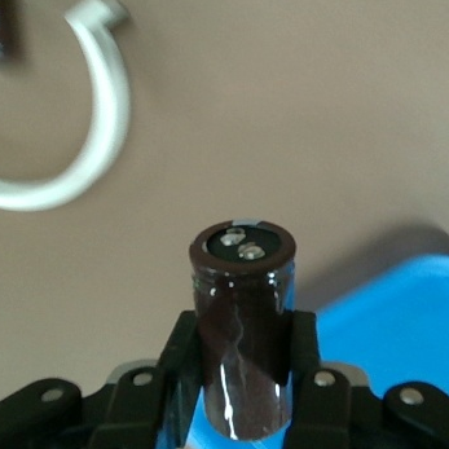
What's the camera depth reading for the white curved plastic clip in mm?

343 mm.

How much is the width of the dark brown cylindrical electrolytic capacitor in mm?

26 mm.

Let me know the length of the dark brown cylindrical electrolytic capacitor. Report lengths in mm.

65 mm.

